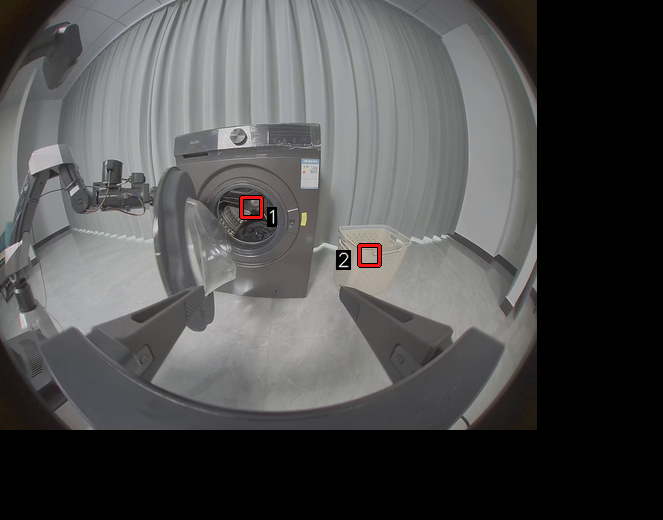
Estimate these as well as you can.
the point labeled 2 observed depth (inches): 22.8
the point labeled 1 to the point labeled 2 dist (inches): 26.9
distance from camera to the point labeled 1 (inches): 34.3
